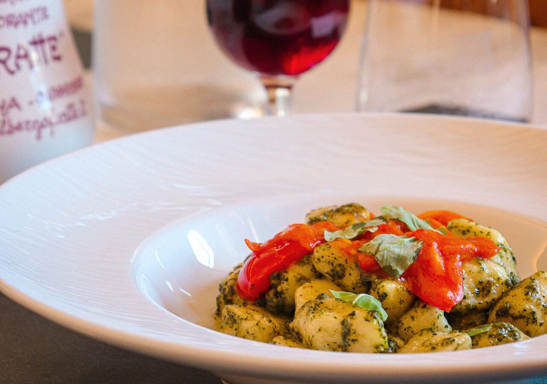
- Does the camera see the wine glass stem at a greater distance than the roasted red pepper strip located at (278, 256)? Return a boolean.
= true
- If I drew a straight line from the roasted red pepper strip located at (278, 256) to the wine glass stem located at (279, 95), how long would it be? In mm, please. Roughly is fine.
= 213
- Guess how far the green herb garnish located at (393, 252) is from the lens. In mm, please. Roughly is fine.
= 370
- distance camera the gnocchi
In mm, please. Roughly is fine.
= 364
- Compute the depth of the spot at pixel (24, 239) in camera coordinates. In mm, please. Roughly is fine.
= 379
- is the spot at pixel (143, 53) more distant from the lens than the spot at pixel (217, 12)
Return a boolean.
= true
